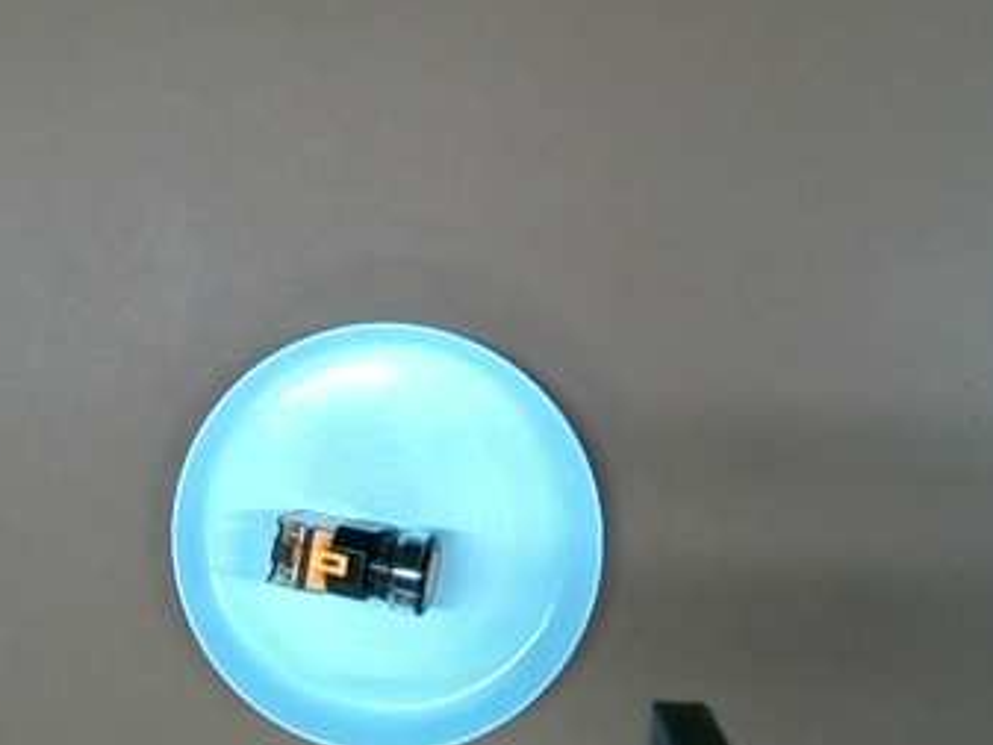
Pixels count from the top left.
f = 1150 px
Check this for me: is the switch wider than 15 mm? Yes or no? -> Yes
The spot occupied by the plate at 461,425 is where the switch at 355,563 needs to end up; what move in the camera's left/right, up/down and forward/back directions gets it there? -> Right by 46 mm, then up by 55 mm, then forward by 30 mm
